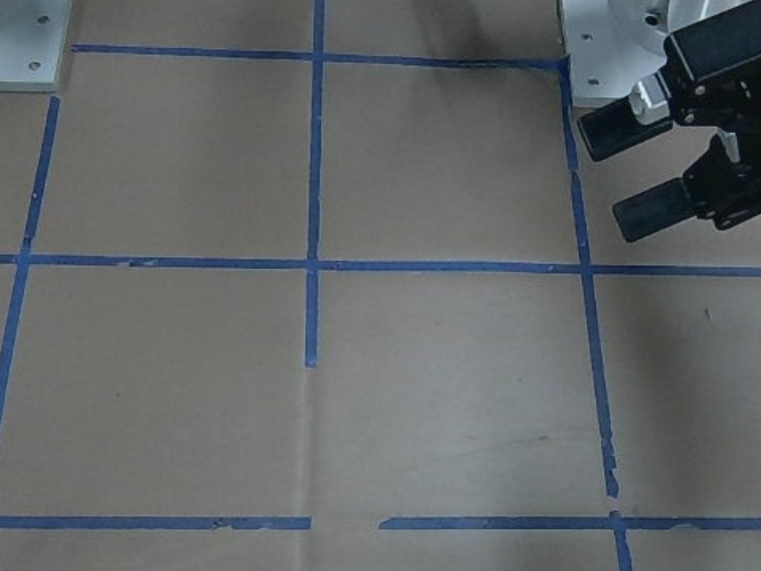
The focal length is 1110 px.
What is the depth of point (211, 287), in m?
0.95
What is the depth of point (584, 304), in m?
0.96
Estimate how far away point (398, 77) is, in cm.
108.8
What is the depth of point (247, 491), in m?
0.86
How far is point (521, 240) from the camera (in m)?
0.99
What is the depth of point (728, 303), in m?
0.97
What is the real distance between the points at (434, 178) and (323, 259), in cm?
13.9
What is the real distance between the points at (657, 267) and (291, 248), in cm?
32.5
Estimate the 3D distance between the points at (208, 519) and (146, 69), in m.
0.47
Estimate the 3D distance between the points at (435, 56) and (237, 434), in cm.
44.6
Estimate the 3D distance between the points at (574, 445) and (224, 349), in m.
0.30
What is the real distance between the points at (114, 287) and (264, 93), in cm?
24.9
